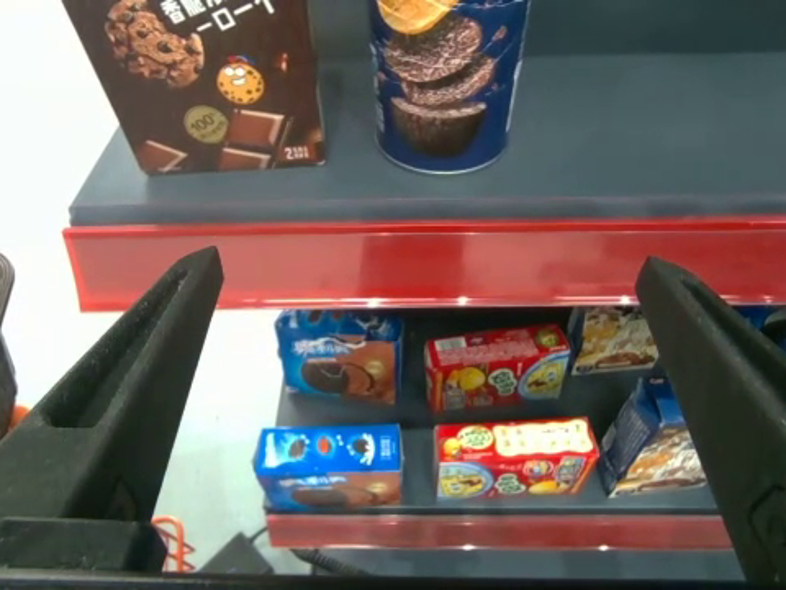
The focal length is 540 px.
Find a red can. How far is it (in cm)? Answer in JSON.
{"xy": [496, 367], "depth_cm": 52.8}
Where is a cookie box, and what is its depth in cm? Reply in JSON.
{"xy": [501, 458], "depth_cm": 47.4}
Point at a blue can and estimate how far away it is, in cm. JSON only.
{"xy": [446, 41], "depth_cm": 19.9}
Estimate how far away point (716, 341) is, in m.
0.10
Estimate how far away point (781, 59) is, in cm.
30.8
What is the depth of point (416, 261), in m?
0.24
